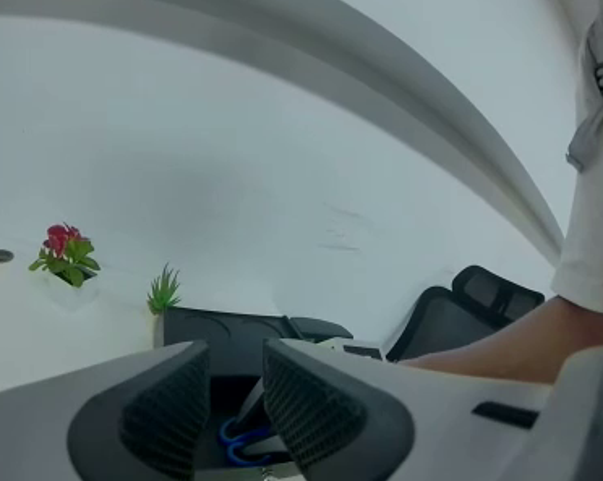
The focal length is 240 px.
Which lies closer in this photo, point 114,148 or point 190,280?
point 114,148

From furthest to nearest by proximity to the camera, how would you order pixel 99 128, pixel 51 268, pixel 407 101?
pixel 407 101 → pixel 99 128 → pixel 51 268

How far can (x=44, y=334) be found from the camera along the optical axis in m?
0.232

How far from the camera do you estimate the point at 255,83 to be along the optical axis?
0.482m

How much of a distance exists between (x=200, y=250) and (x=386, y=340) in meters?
0.840

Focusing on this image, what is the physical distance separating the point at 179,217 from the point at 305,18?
545 millimetres

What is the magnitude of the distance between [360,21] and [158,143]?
50.6 centimetres

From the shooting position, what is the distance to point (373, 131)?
0.641 meters

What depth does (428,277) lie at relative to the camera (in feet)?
3.124

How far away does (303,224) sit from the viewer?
65.2 centimetres

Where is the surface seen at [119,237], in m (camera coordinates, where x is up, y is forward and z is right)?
(0.003, 0.471, -0.424)

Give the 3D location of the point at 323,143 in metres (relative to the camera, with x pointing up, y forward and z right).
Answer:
(0.241, 0.595, 0.061)

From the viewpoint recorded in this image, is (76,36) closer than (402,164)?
Yes

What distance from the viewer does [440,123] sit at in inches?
28.53

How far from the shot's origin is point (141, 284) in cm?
49.0

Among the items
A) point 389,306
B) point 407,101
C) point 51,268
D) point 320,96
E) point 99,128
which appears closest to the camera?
point 51,268

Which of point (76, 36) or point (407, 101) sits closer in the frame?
point (76, 36)

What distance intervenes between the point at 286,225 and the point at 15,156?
2.312 feet

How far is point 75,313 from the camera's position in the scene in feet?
1.006

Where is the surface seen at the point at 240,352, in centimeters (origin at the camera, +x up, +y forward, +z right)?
(-17.0, 34.3, -8.5)

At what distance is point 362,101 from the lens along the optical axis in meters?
0.597

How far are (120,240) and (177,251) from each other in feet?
0.470

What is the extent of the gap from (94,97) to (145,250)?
0.377 metres
